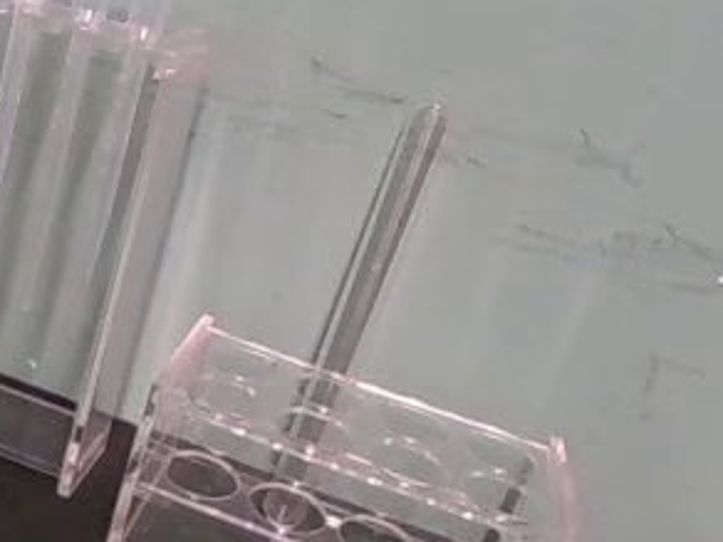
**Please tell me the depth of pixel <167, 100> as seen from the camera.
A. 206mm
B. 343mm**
B

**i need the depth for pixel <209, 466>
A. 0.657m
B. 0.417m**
B

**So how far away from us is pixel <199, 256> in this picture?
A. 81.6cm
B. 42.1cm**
B

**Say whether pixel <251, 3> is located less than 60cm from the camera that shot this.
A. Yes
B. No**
A

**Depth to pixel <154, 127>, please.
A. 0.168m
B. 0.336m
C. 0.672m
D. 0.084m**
B

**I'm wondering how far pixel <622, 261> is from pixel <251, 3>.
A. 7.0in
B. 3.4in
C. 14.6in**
A

